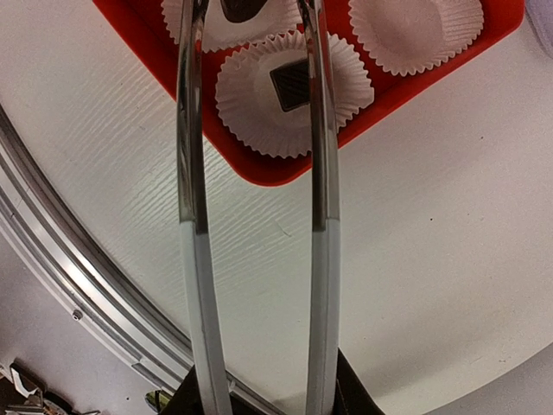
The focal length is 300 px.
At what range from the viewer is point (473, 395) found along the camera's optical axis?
12.08 inches

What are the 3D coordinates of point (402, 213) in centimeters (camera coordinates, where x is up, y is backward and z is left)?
(-0.4, -20.3, -9.6)

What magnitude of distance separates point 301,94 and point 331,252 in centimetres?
12.4

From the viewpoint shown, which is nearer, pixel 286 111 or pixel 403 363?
pixel 286 111

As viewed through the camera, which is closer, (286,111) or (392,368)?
(286,111)

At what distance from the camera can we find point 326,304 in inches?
2.42

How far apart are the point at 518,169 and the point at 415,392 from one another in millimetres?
293

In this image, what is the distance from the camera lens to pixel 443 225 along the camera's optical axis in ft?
0.67

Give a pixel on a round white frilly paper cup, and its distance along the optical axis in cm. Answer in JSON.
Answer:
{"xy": [250, 118], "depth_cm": 16.6}

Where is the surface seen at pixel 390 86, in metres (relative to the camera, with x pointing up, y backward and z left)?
(0.068, -0.147, -0.067)

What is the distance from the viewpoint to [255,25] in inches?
5.87

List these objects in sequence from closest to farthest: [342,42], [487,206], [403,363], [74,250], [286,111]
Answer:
[342,42], [286,111], [487,206], [74,250], [403,363]

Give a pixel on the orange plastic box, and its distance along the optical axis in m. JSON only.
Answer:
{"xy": [267, 172], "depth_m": 0.148}

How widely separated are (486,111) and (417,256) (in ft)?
0.41

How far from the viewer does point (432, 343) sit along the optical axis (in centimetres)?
25.9

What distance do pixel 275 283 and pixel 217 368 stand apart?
0.18 m

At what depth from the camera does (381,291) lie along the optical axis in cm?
23.2

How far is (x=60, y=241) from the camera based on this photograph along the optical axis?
0.732 feet

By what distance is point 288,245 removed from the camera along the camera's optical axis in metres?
0.22
